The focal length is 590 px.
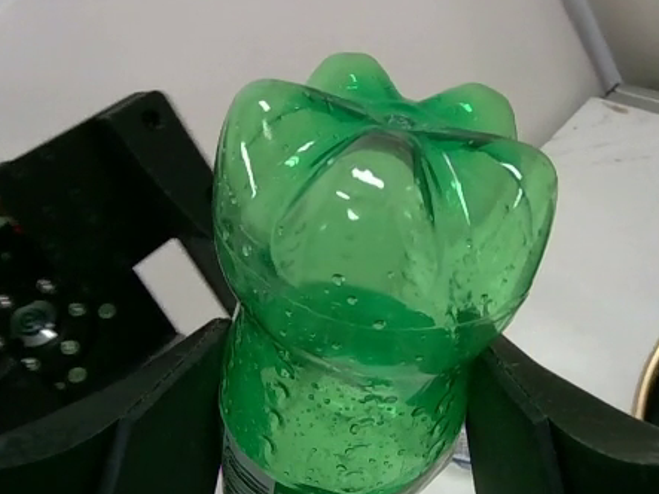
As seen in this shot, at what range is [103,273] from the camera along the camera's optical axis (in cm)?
20.1

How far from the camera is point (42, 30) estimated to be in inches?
21.96

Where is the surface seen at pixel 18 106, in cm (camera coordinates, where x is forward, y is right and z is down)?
(57.2, -29.3, -13.3)

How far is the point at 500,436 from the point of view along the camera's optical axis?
0.311 ft

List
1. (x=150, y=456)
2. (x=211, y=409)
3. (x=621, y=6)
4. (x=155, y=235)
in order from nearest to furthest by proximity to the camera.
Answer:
(x=150, y=456), (x=211, y=409), (x=155, y=235), (x=621, y=6)

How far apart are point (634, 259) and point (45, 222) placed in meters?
0.61

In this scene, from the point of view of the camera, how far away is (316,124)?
3.84 inches

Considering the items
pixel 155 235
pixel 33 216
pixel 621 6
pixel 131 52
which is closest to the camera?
pixel 33 216

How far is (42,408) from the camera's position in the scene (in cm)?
18.9

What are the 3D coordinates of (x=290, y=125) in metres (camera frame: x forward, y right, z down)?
(0.097, -0.006, -0.020)

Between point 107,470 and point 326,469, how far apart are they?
0.141ft

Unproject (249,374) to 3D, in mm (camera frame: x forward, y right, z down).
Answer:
(110, -15, 24)

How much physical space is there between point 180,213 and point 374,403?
4.62 inches

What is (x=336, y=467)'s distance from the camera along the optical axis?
106 mm

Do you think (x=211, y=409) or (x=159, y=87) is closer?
(x=211, y=409)

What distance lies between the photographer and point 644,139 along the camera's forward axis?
720 mm

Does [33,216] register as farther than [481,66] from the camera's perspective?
No

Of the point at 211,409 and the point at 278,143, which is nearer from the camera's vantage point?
the point at 278,143

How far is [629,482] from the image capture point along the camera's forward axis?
0.159 feet

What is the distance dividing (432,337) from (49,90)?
0.58 metres

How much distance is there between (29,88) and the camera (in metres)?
0.57

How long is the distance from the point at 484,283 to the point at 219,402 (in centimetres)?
6.4
